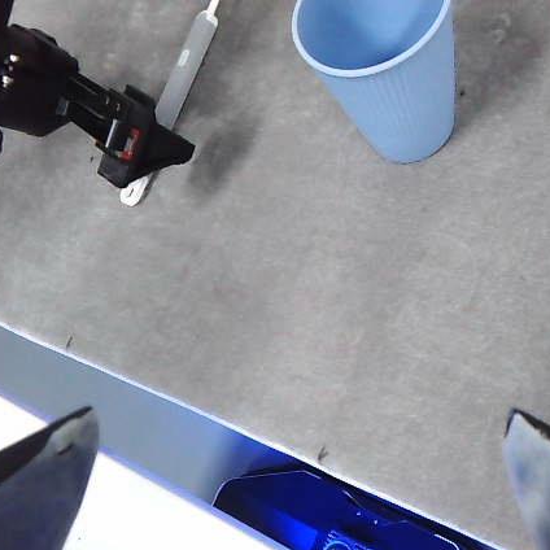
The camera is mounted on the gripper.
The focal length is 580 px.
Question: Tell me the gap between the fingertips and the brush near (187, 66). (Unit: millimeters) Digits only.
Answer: 417

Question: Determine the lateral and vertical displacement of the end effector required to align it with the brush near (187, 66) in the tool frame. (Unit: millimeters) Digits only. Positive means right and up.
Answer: [-94, 84]

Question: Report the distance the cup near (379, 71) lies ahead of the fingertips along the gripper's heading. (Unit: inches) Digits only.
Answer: 7.4

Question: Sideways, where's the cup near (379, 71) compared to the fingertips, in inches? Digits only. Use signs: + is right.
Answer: 1.4

